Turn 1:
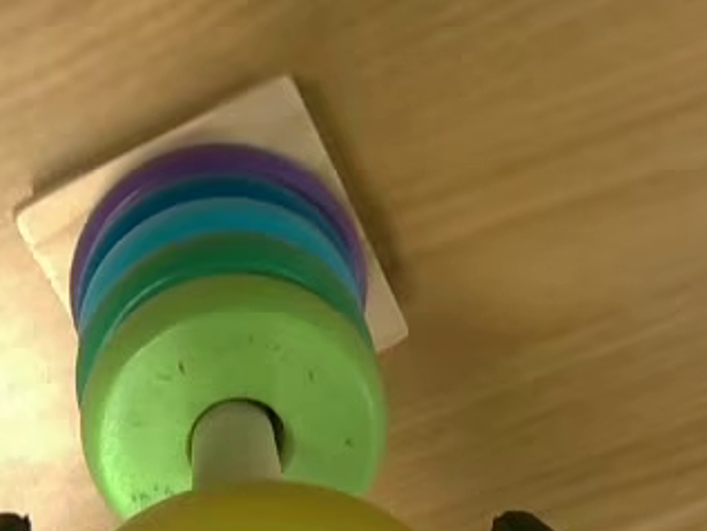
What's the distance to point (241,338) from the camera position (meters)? about 0.147 metres
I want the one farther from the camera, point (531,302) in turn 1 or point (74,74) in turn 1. point (531,302) in turn 1
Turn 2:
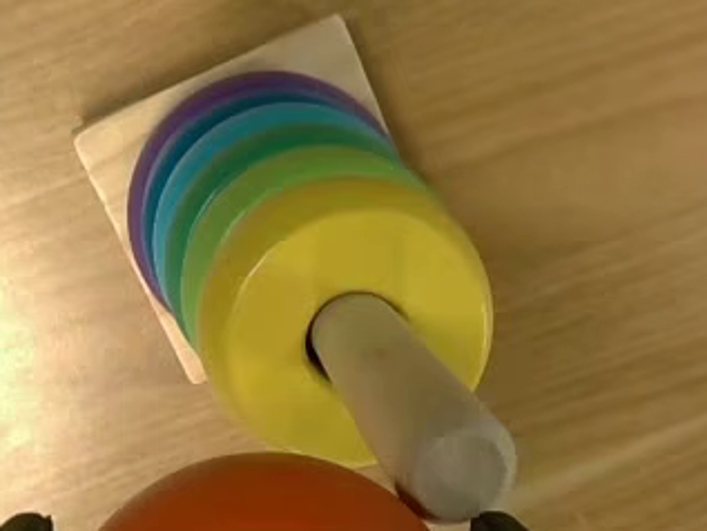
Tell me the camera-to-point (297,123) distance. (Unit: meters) about 0.186 metres
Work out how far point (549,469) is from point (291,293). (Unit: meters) about 0.207 metres
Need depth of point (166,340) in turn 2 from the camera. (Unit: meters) about 0.278 metres
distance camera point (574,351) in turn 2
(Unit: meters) about 0.311 metres
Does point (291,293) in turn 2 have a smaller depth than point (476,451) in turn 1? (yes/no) yes
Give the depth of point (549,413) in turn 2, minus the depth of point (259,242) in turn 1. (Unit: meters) 0.140 metres
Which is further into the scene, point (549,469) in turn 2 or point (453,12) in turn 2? point (549,469) in turn 2
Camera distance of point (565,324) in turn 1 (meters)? about 0.286 metres
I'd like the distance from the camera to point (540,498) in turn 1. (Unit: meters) about 0.299 metres
